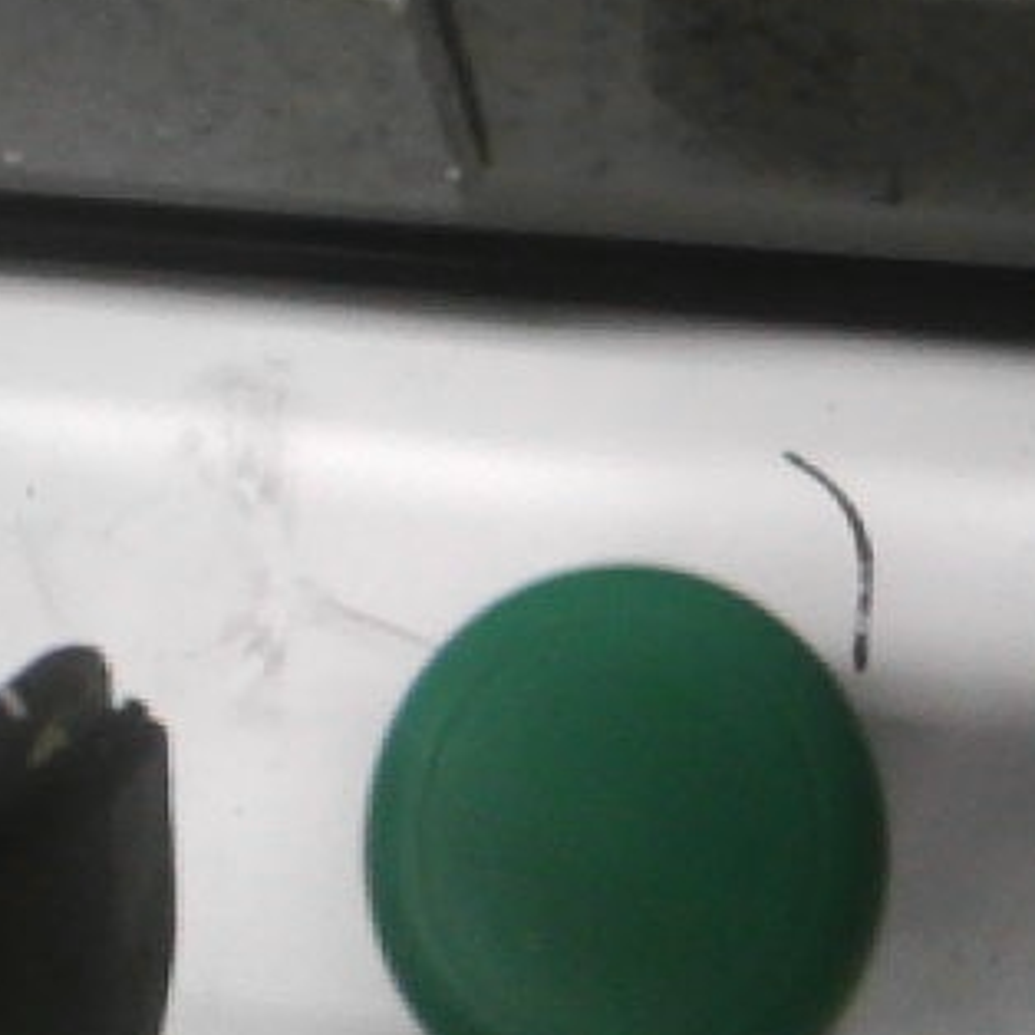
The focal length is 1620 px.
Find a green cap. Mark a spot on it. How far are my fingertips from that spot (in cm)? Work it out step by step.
Where the fingertips would meet: at (637, 753), depth ≈ 11.7 cm
Green cap: at (631, 845), depth ≈ 11.8 cm
Ahead = object depth - fingertip depth = 11.8 - 11.7 = 0.1 cm
Right of the fingertips ≈ 0.0 cm
Down from the fingertips ≈ 0.7 cm
Total distance = √(ahead² + right² + down²) = √(0.1² + 0.0² + 0.7²) = 0.7 cm
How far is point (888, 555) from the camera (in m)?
0.199
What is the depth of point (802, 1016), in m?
0.112
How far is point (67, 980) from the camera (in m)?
0.100
